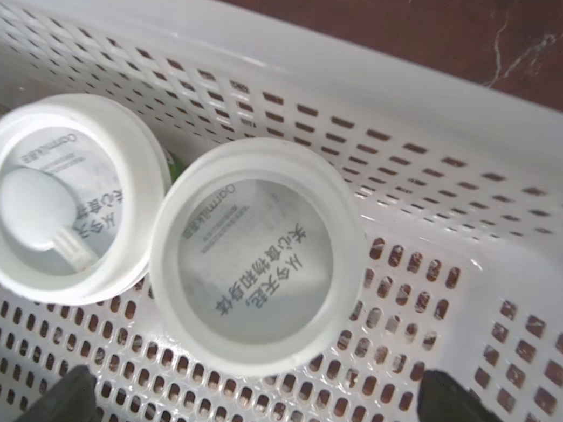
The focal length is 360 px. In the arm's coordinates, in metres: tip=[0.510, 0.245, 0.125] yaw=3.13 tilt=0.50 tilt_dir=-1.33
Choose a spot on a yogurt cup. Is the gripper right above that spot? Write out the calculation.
Yogurt cup: at (248, 258)
Going straight down, the gripper lands at: (265, 356)
Error right in the picture ≈ -0.006 m
Error up in the picture ≈ 0.028 m
Picture right, in the arm's axes = (cos(yaw), sin(yaw)) = (cos(3.13), sin(3.13)) = (-1.000, 0.012)
Picture up, in the arm's axes = (-sin(yaw), cos(yaw)) = (-0.012, -1.000)
Move = error right · picture right + error up · picture up = -0.006 · (-1.000, 0.012) + 0.028 · (-0.012, -1.000) = (0.006, -0.028) m
Target = tip + move = (0.510, 0.245) + (0.006, -0.028) = (0.516, 0.217) m
Length of the move = √(0.006² + (-0.028)²) = 0.029 m
Lined up (within 0.02 m)? 0.029 ≥ 0.02, so no
